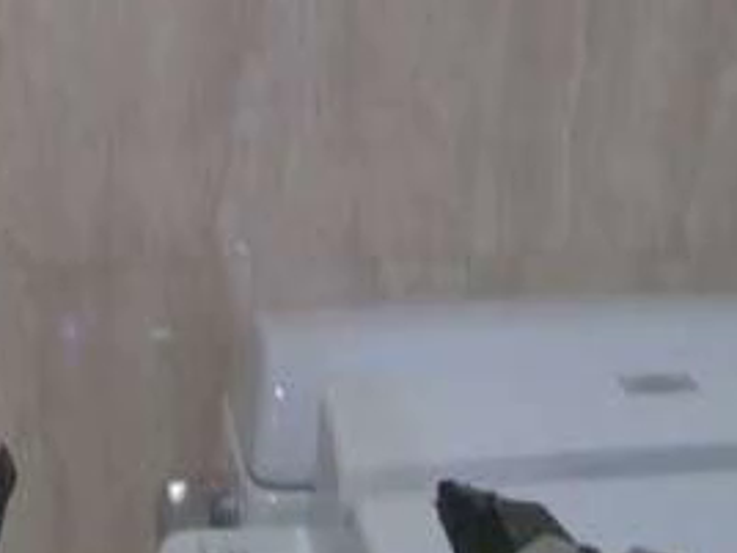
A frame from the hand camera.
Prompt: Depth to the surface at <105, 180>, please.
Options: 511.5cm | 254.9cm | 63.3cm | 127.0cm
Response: 63.3cm

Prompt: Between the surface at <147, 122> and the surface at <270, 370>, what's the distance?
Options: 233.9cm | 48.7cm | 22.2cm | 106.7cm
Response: 22.2cm

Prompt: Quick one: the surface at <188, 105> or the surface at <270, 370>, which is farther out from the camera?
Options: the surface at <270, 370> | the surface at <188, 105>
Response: the surface at <188, 105>

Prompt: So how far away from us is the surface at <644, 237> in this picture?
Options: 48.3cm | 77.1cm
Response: 77.1cm

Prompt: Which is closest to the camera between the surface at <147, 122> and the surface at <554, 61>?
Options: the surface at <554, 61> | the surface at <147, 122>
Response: the surface at <147, 122>

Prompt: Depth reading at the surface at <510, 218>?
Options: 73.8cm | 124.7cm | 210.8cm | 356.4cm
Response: 73.8cm

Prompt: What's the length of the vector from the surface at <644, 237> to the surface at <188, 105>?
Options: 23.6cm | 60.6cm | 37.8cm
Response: 37.8cm

